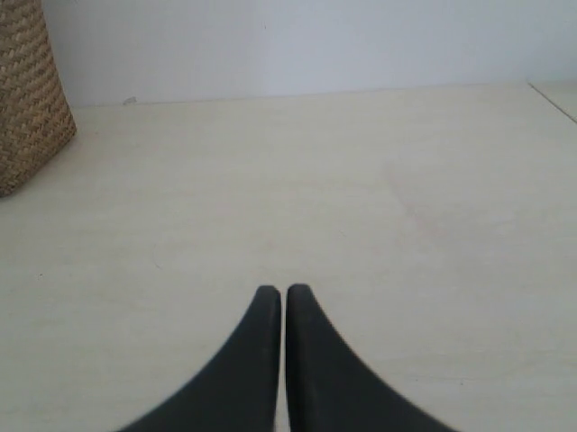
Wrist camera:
Question: How far forward until the jaws are level with the basket at (27, 99)? Measure in meters. A rough figure will do. Tell me briefly.
Answer: 0.36 m along the approach axis.

Question: What's the left-right separation from the fingertips to the basket at (27, 99)? Measure in meters. A rough figure will do. Answer in a sentence.
Answer: It's 0.26 m to the left.

